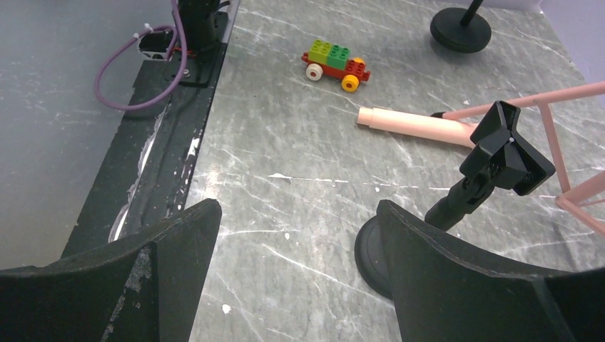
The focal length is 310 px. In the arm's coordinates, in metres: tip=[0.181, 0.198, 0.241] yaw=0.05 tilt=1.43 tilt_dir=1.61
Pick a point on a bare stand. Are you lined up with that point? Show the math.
Bare stand: at (507, 149)
Spot straight below the gripper: (283, 297)
Gap right in the image: about 0.138 m
Gap up in the image: about 0.055 m
Image right, in the arm's axes = (cos(yaw), sin(yaw)) = (cos(0.05), sin(0.05)) = (0.999, 0.050)
Image up, in the arm's axes = (-sin(yaw), cos(yaw)) = (-0.050, 0.999)
Move = gap right * image right + gap up * image up = 0.138 * (0.999, 0.050) + 0.055 * (-0.050, 0.999) = (0.135, 0.062) m
Target = tip + move = (0.181, 0.198) + (0.135, 0.062) = (0.316, 0.260) m
Distance to move = sqrt(0.135^2 + 0.062^2) = 0.149 m
Lined up (within 0.02 m)? 0.149 >= 0.02, so no
